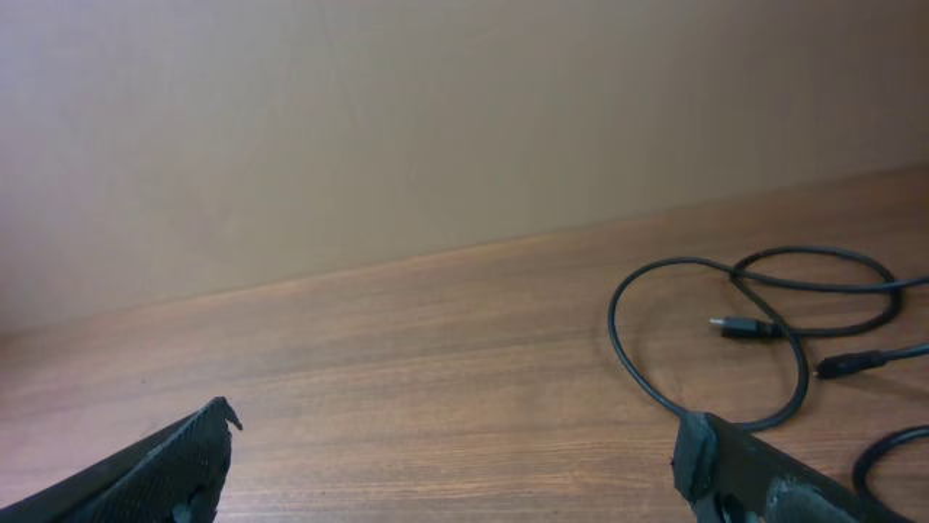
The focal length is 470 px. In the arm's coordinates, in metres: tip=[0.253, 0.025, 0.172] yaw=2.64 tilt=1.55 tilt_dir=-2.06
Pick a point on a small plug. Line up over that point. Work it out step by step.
Small plug: pixel (839, 365)
Where the gripper would land: below the picture
Error right in the picture ≈ 0.208 m
Error up in the picture ≈ 0.176 m
Picture right, in the arm's axes = (cos(yaw), sin(yaw)) = (cos(2.64), sin(2.64)) = (-0.877, 0.481)
Picture up, in the arm's axes = (-sin(yaw), cos(yaw)) = (-0.481, -0.877)
Move = error right * picture right + error up * picture up = 0.208 * (-0.877, 0.481) + 0.176 * (-0.481, -0.877) = (-0.267, -0.054) m
Target = tip + move = (0.253, 0.025) + (-0.267, -0.054) = (-0.014, -0.029) m
Length of the move = sqrt((-0.267)^2 + (-0.054)^2) = 0.272 m
Lined up before moving (within 0.02 m)? 0.272 >= 0.02, so no
